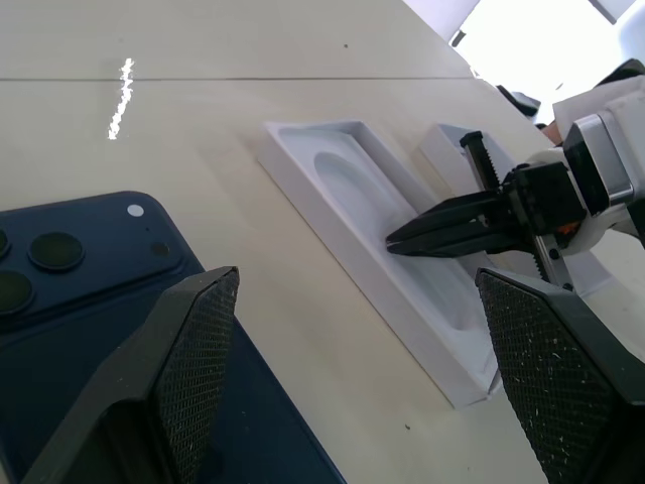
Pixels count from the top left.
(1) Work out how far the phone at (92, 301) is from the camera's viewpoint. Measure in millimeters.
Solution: About 127mm
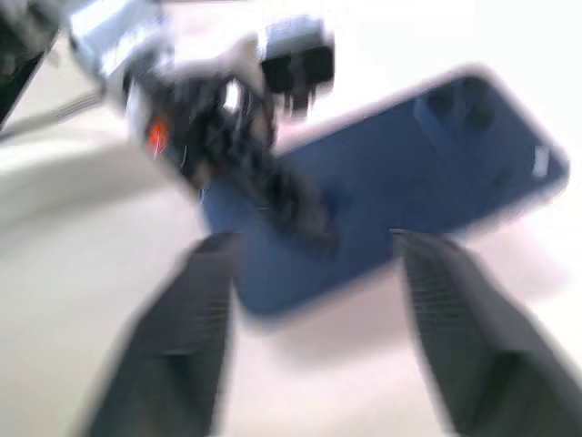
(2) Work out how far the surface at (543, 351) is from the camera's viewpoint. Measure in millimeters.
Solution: About 61mm
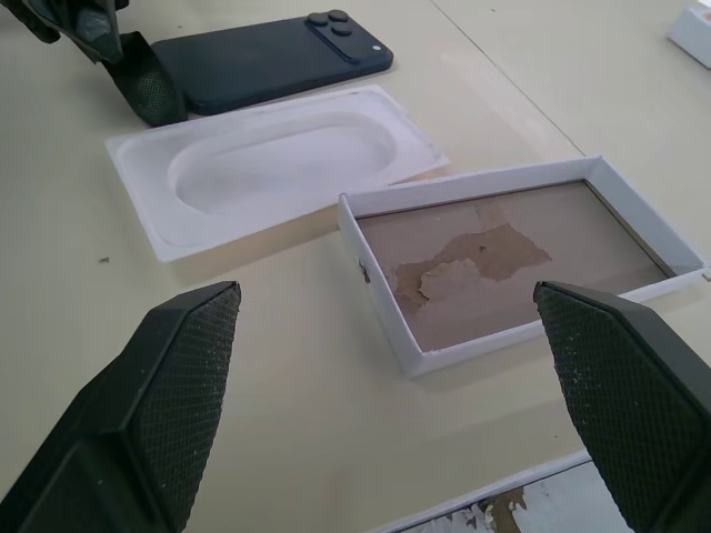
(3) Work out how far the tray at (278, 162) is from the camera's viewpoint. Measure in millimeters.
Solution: About 259mm
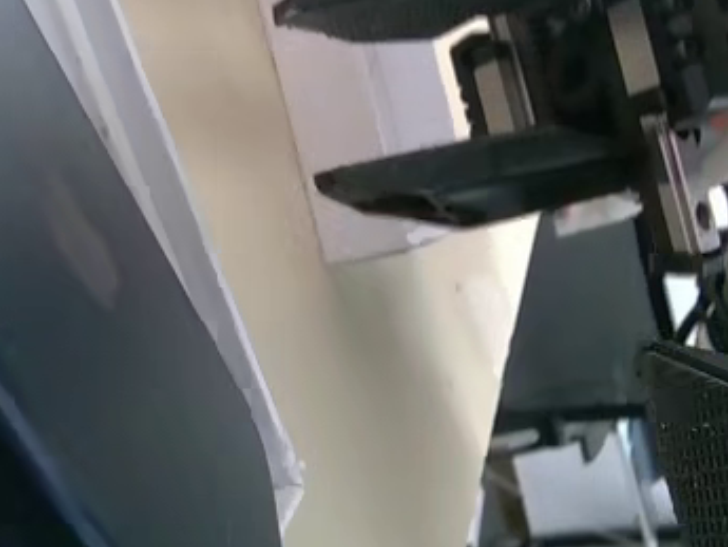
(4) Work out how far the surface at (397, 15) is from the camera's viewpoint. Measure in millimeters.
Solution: About 175mm
